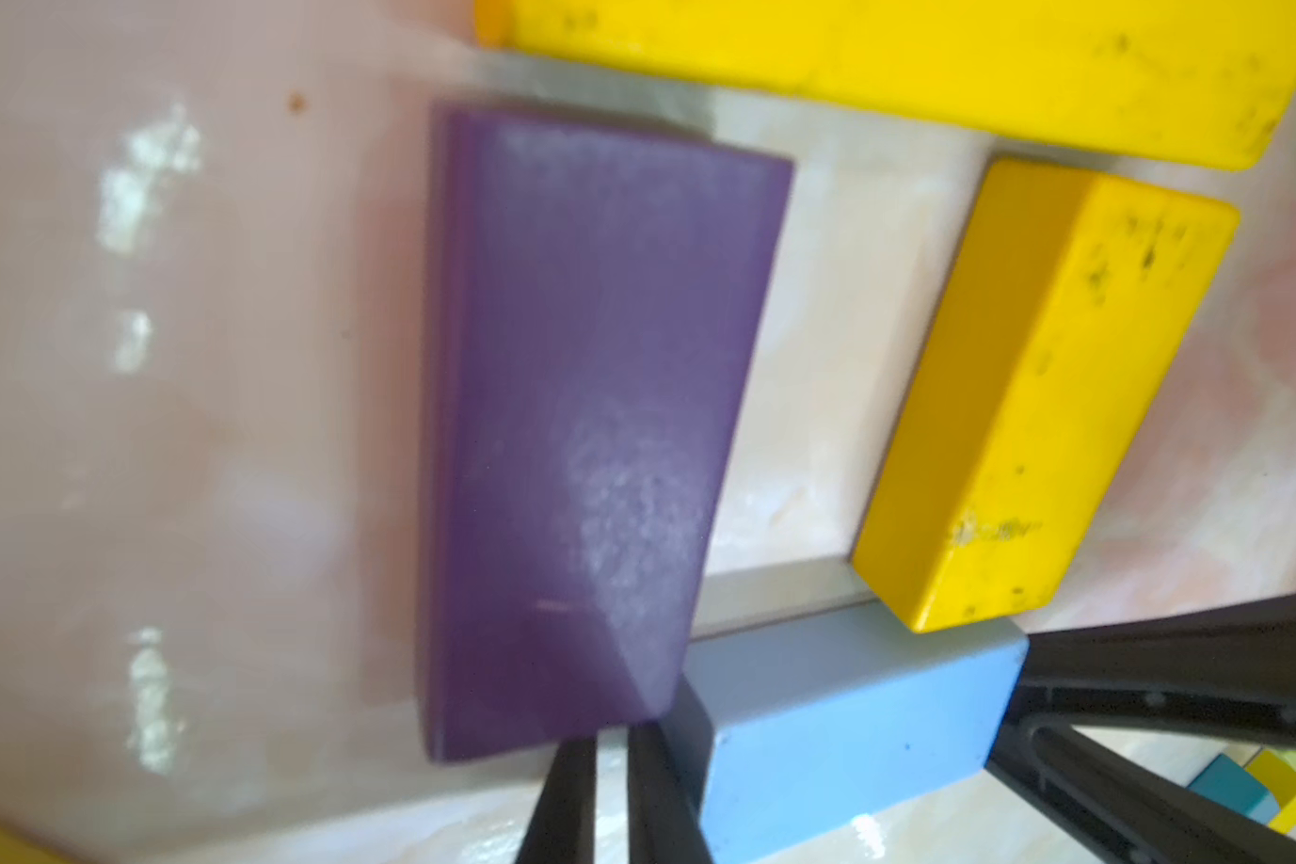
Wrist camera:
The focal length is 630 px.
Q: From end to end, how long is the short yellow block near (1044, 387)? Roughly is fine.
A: 2 inches
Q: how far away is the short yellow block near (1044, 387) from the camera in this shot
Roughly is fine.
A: 3 inches
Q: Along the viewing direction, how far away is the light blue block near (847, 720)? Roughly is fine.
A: 3 inches
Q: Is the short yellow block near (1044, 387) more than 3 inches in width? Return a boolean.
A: False
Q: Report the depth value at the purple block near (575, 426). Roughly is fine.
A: 2 inches
